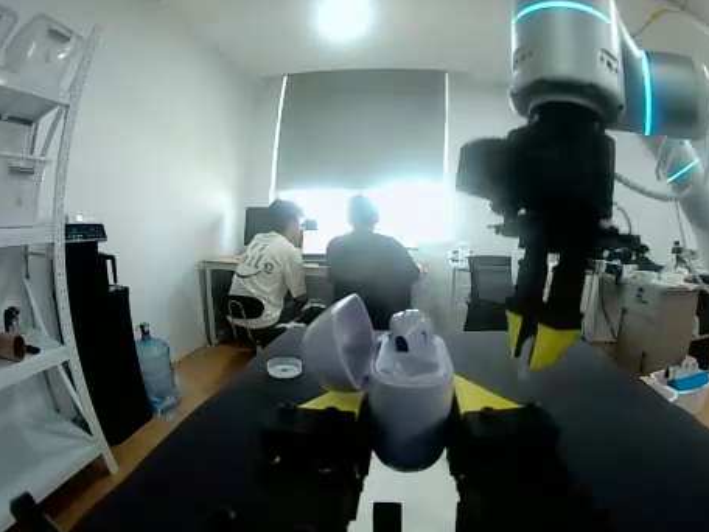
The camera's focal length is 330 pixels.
Input: For my depth test, please say which of the earbud case seen at (x=409, y=423) and the spot at pixel (x=283, y=94) is the farther object.
A. the earbud case seen at (x=409, y=423)
B. the spot at pixel (x=283, y=94)
Output: B
Input: What's the depth to the spot at pixel (x=311, y=129)?
A. 1.43 metres
B. 5.71 metres
C. 2.86 metres
D. 0.72 metres
Output: C
Input: Depth to the spot at pixel (x=285, y=290), please.
A. 3.77 metres
B. 7.90 metres
C. 1.80 metres
Output: C
Input: Now find how far the earbud case seen at (x=409, y=423) is from the spot at pixel (x=555, y=59).
A. 0.23 metres
B. 0.15 metres
Output: A
Input: Depth of the spot at pixel (x=652, y=402) from the viewer?
A. 0.29 metres
B. 0.94 metres
C. 0.53 metres
D. 0.16 metres
Output: A
Input: Looking at this photo, is the spot at pixel (x=555, y=59) or the spot at pixel (x=625, y=352) farther from where the picture was taken?
A. the spot at pixel (x=555, y=59)
B. the spot at pixel (x=625, y=352)
Output: B
